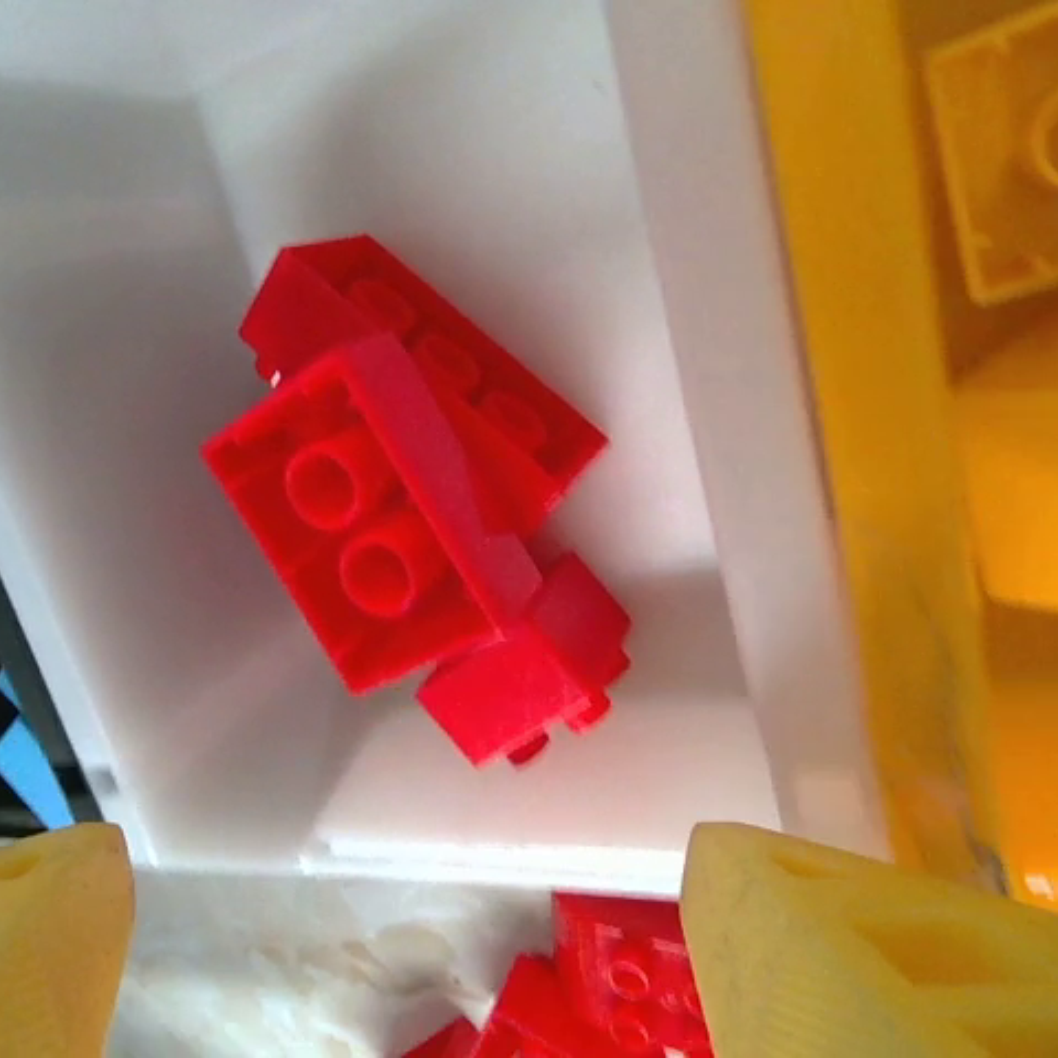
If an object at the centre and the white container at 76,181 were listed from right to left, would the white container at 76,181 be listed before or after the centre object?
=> After
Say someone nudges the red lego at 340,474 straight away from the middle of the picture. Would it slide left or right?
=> Left
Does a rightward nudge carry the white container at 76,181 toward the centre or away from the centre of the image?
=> Toward the centre
